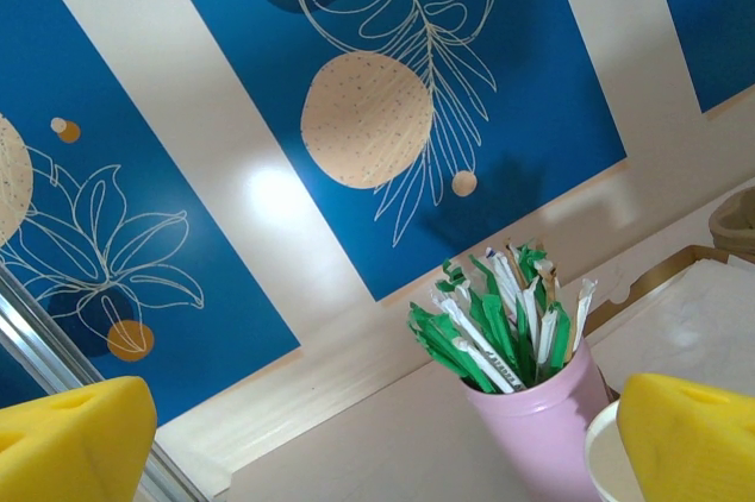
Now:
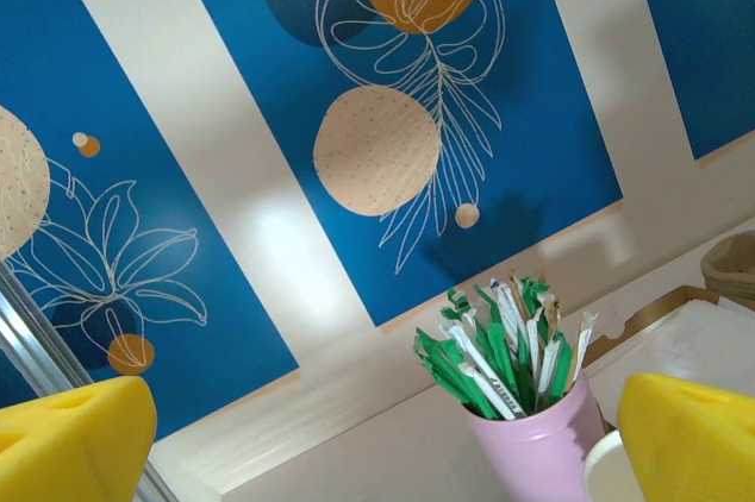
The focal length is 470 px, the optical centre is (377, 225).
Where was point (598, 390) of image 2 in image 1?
[601, 358]
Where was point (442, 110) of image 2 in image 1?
[433, 73]
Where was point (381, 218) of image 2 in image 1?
[375, 190]
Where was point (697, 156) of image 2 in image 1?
[704, 109]
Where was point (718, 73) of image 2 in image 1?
[727, 18]
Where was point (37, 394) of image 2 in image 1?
[39, 384]
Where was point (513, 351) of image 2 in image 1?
[513, 321]
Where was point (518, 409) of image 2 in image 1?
[517, 382]
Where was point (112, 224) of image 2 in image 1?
[100, 210]
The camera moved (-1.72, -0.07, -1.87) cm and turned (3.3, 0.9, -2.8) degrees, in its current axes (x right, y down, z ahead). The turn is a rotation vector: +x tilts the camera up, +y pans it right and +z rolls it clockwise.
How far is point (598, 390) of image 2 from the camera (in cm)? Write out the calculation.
Match in image 1: (601, 358)
Lens distortion: small
Without the rotation = (601, 358) rotated by (-3.3, -0.9, 2.8) degrees = (589, 397)
Parallax in x = 589 - 598 = -9 px, too small to triangulate
Estimated depth ≈ 51.1 cm
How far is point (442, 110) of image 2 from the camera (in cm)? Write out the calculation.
Match in image 1: (433, 73)
Lens distortion: small
Without the rotation = (433, 73) rotated by (-3.3, -0.9, 2.8) degrees = (431, 105)
Parallax in x = 431 - 442 = -11 px
Pixels from centre = 431 - 377 = 54 px
Depth = (focal length · move right - pixels from centre · move ahead) / parallax = (470 · (-1.72) - 54 · (-1.87)) / (-11) = (-808.4 - (-100.98)) / (-11) = -707.42 / (-11) = 64.3 cm
